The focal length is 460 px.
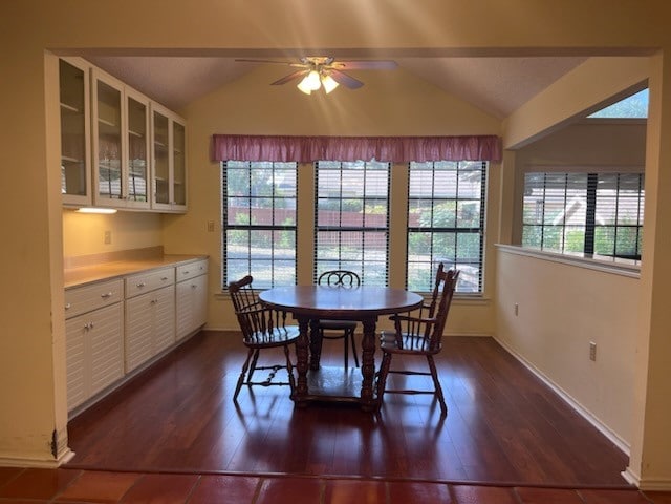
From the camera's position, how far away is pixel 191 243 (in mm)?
5051

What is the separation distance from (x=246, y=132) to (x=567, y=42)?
3510mm

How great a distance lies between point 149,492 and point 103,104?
8.72 ft

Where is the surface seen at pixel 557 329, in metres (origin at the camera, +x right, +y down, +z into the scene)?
(1.65, 0.57, 3.42)

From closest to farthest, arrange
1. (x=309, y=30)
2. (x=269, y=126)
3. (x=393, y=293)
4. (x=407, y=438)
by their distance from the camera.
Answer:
1. (x=309, y=30)
2. (x=407, y=438)
3. (x=393, y=293)
4. (x=269, y=126)

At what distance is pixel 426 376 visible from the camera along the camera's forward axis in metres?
3.67

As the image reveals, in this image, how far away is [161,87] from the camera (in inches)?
169

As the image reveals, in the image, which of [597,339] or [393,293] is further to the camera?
[393,293]

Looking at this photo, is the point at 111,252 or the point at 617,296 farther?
the point at 111,252

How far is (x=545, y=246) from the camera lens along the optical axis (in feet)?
16.3

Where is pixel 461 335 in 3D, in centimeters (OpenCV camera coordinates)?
(137, 91, 500)

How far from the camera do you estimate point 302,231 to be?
506cm

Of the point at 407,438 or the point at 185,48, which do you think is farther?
the point at 407,438

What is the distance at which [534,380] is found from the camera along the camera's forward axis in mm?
3602

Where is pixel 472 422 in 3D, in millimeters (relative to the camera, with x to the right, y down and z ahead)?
(838, 1043, 2816)

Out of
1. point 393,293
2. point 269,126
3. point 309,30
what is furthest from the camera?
point 269,126

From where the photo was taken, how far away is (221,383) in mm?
3436

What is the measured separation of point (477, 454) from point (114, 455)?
6.21 feet

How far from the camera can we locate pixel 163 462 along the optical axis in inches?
90.7

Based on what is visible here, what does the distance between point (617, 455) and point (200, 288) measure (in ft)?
12.5

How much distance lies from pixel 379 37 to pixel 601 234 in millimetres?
3943

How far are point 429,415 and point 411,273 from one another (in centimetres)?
233

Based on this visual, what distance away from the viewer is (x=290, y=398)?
306 cm
